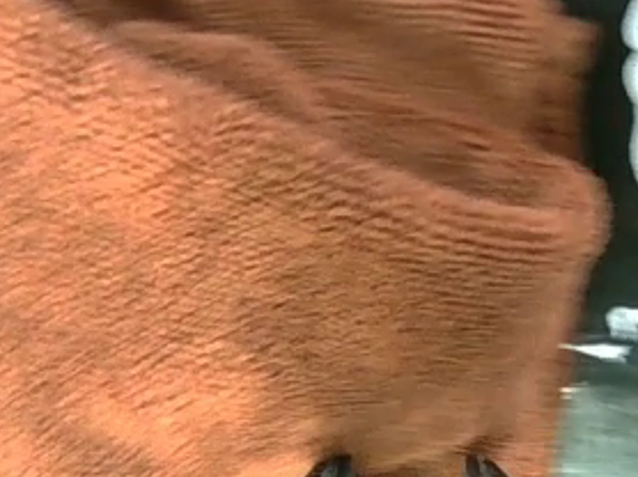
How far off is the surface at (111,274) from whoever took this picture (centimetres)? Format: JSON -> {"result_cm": 12}
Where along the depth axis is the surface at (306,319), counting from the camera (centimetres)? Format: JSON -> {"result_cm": 12}
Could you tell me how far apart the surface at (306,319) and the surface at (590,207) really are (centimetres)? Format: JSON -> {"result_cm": 4}
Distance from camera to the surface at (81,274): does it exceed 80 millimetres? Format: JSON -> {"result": true}
